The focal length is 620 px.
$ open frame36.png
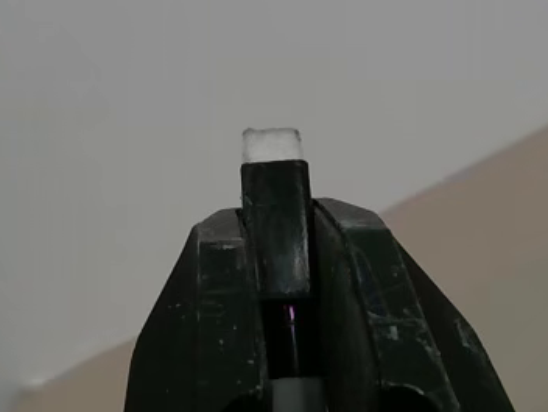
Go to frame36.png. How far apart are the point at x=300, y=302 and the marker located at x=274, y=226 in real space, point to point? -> 1.2 centimetres
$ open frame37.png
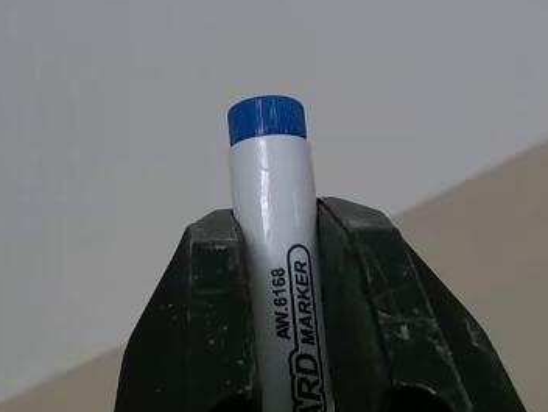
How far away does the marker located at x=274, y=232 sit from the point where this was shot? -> 9.2 centimetres
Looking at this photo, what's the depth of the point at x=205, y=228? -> 9.0 centimetres
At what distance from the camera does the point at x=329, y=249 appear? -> 9.0 centimetres
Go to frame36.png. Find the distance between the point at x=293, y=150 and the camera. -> 9.9 centimetres
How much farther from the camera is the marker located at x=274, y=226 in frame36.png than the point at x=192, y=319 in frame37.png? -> 2.1 centimetres
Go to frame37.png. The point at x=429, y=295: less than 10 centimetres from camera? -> Yep
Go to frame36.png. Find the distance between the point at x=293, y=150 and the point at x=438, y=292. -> 3.6 centimetres
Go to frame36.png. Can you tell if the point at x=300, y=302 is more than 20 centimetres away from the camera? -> Nope
